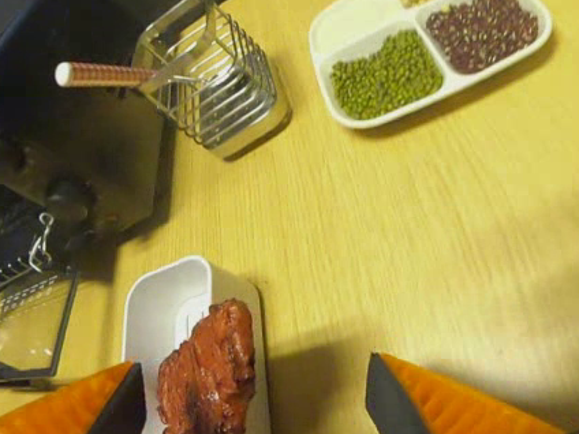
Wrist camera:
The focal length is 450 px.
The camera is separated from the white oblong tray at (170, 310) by 25.3 centimetres.
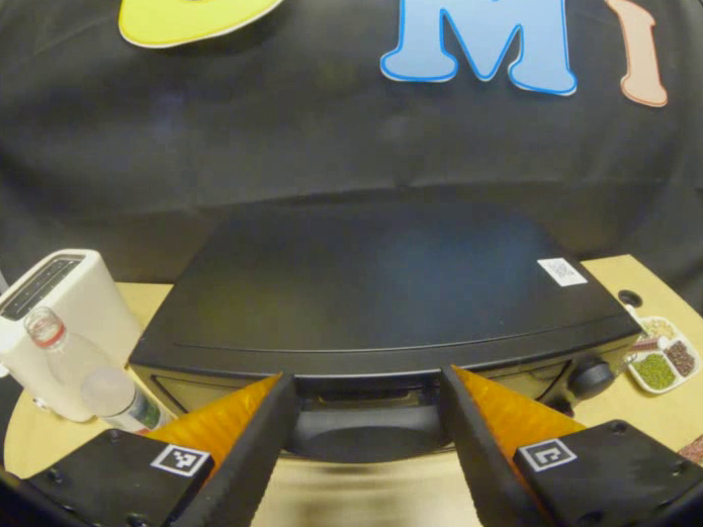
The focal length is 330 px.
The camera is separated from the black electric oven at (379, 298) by 20.7 centimetres.
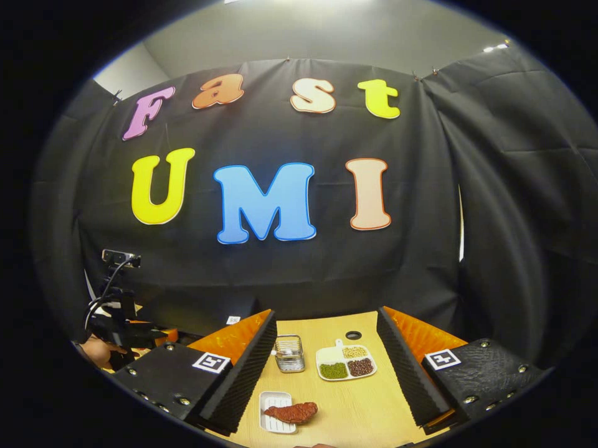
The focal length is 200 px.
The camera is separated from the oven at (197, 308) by 46.7 centimetres.
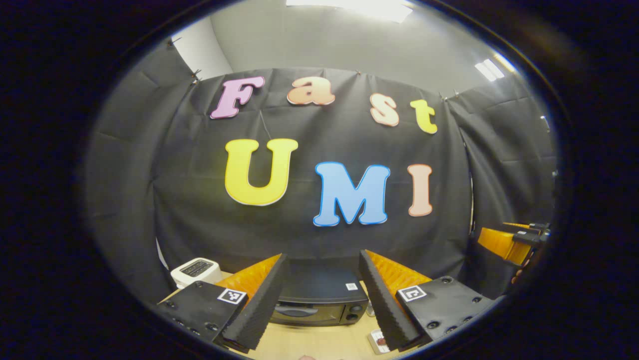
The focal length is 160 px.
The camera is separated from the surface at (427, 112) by 75.8 centimetres.
